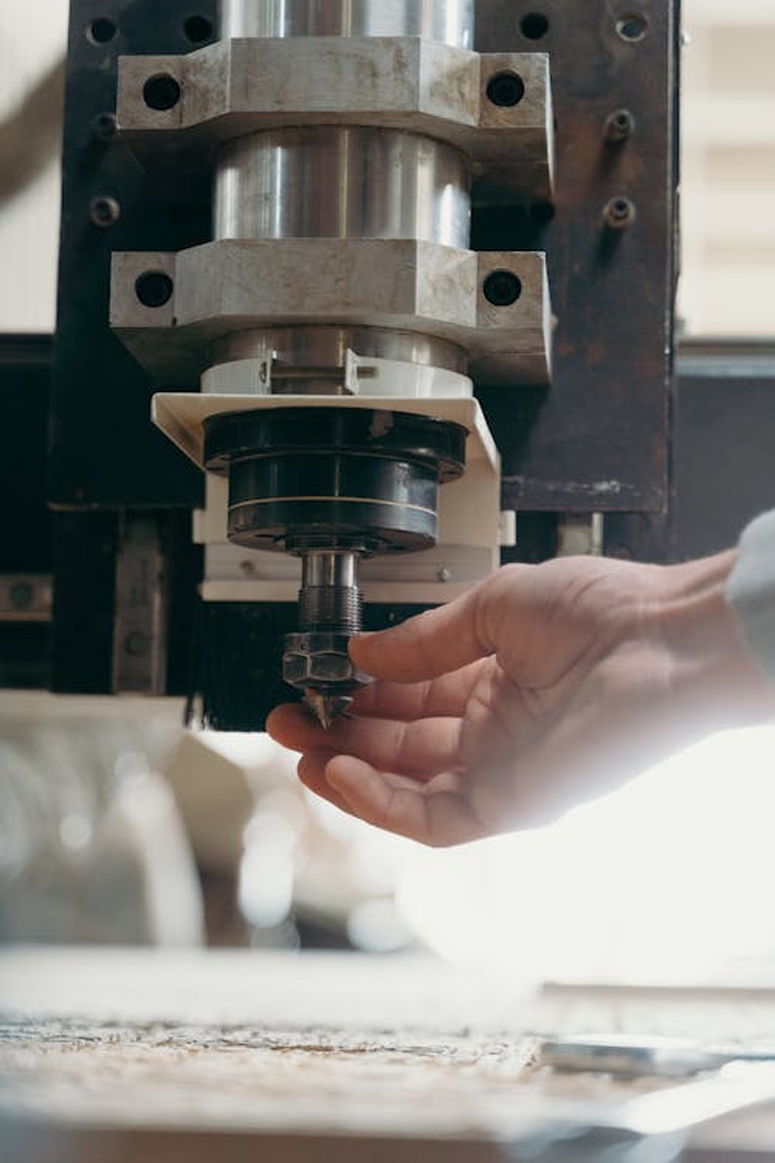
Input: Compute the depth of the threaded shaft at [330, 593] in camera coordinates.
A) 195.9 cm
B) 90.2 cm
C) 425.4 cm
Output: B
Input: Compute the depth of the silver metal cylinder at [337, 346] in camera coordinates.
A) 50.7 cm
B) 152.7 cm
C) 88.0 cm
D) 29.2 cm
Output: C
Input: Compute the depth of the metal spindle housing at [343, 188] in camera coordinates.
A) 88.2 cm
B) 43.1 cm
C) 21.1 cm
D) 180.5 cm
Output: A
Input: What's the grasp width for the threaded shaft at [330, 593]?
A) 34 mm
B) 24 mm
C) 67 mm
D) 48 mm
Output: B
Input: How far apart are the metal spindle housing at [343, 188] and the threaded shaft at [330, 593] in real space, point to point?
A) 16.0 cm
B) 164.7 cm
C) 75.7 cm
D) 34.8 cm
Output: A
